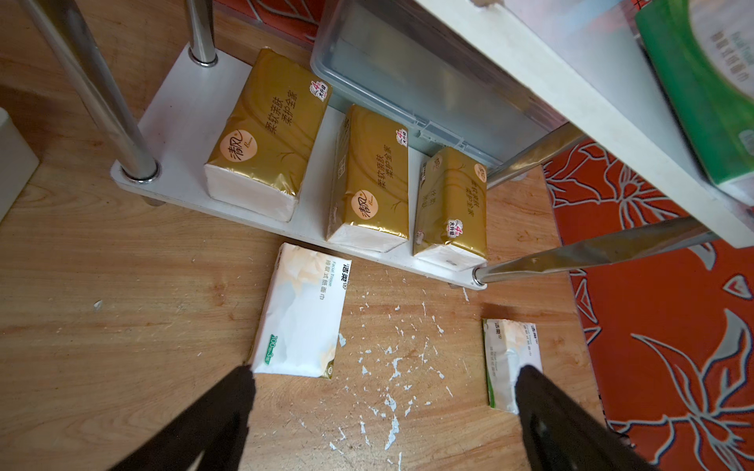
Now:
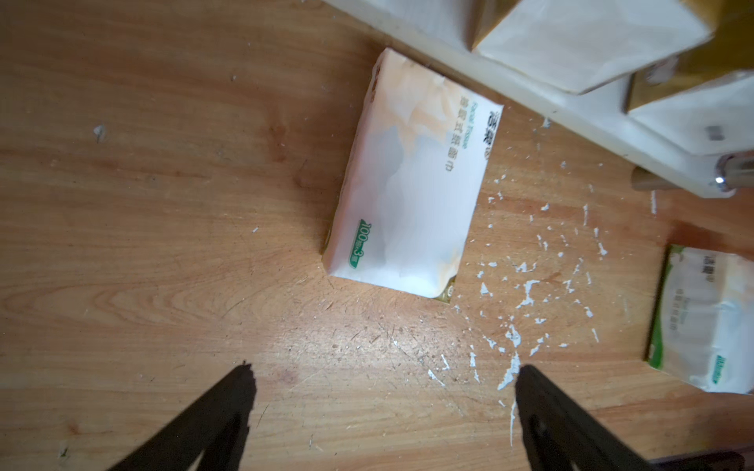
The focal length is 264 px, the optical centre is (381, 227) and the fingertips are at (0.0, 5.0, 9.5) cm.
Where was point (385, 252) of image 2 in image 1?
[286, 352]
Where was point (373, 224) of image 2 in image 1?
[278, 336]
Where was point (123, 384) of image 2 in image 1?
out of view
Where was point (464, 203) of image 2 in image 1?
[331, 315]
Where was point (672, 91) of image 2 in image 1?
[423, 248]
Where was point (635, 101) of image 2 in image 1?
[415, 251]
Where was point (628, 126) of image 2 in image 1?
[417, 262]
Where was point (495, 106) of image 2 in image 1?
[346, 261]
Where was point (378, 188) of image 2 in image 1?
[281, 315]
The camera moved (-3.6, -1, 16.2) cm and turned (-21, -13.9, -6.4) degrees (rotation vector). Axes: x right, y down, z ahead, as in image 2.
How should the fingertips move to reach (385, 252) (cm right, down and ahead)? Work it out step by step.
Match in image 1: (286, 352)
Lens distortion: small
Corrected for the turn = (286, 352) rotated by (21, 13.9, 6.4) degrees = (353, 237)
Shift in x = 353 - 385 = -32 px
Pixels from centre = 353 - 381 = -28 px
Depth = (focal length * move right - pixels from centre * move ahead) / shift = (264 * (-3.6) - (-28) * 16.2) / (-32) = (-950.4 - (-453.6)) / (-32) = -496.8 / (-32) = 15.5 cm
Right of the camera = (x - centre x) * depth / focal length = (385 - 381) * 15.5 / 264 = 0.2 cm
Down from the camera = (y - centre y) * depth / focal length = (252 - 227) * 15.5 / 264 = 1.5 cm
From the fingertips = (right, down, depth) - fingertips = (0.2, 1.5, 15.5) - (0.0, 5.0, 9.5) = (0.2, -3.5, 6.0) cm
Between the fingers? no
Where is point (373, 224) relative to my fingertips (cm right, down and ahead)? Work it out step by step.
Match in image 1: (278, 336)
Lens distortion: small
Corrected for the turn = (278, 336) rotated by (21, 13.9, 6.4) degrees = (347, 223)
Shift in x = 347 - 373 = -26 px
Pixels from centre = 347 - 381 = -34 px
Depth = (focal length * move right - pixels from centre * move ahead) / shift = (264 * (-3.6) - (-34) * 16.2) / (-26) = (-950.4 - (-550.8)) / (-26) = -399.6 / (-26) = 15.4 cm
Right of the camera = (x - centre x) * depth / focal length = (373 - 381) * 15.4 / 264 = -0.5 cm
Down from the camera = (y - centre y) * depth / focal length = (224 - 227) * 15.4 / 264 = -0.2 cm
From the fingertips = (right, down, depth) - fingertips = (-0.5, -0.2, 15.4) - (0.0, 5.0, 9.5) = (-0.5, -5.2, 5.9) cm
Between the fingers? no
